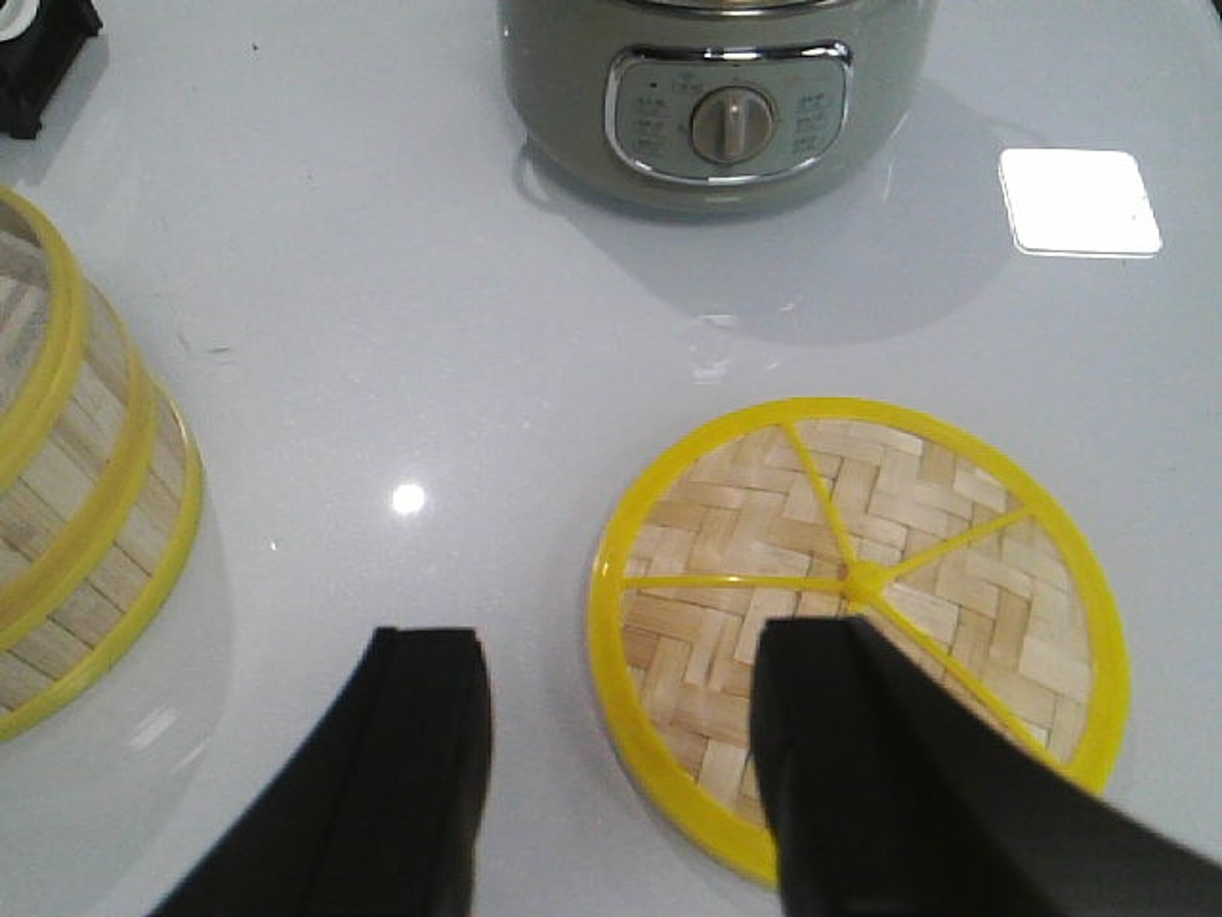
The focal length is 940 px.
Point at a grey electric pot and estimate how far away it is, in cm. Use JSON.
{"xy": [701, 106], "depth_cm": 45.6}
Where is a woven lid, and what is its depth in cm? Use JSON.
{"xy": [816, 507], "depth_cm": 41.0}
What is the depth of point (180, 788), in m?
0.379
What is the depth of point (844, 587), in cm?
38.3
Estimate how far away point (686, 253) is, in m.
0.537
